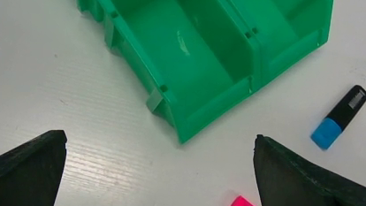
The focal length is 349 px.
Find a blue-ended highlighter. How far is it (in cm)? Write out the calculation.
Location: (338, 119)
Edge pixels: (331, 109), (348, 123)
Size in the image = √((348 - 331)² + (123 - 109)²) = 22 px
Physical size ≈ 2.6 cm
Depth = focal length × physical size / size in the image = 349 × 2.6 / 22 = 41.2 cm
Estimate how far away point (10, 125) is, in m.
0.377
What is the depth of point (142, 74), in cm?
39.3
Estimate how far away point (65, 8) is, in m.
0.425
